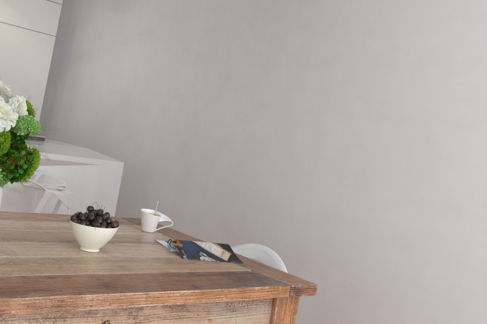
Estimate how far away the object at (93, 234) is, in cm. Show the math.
Edge pixels: (70, 222), (117, 229)
Physical span ≈ 14.3 cm
Span in pixels = sqrt((117 - 70)^2 + (229 - 222)^2) = 48 px
Focal length ≈ 590 px
Distance = focal length * physical span / span in pixels = 590 * 14.3 / 48 = 175.8 cm
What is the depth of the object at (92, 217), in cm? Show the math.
Edge pixels: (70, 216), (119, 224)
Physical span ≈ 14.7 cm
Span in pixels = sqrt((119 - 70)^2 + (224 - 216)^2) = 50 px
Distance = focal length * physical span / span in pixels = 590 * 14.7 / 50 = 173.5 cm
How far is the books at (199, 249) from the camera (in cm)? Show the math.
Edge pixels: (156, 240), (242, 262)
Physical span ≈ 30.2 cm
Span in pixels = sqrt((242 - 156)^2 + (262 - 240)^2) = 89 px
Distance = focal length * physical span / span in pixels = 590 * 30.2 / 89 = 200.2 cm
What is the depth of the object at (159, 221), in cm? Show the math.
Edge pixels: (141, 221), (172, 221)
Physical span ≈ 12.2 cm
Span in pixels = 172 - 141 = 31 px
Distance = focal length * physical span / span in pixels = 590 * 12.2 / 31 = 232.2 cm
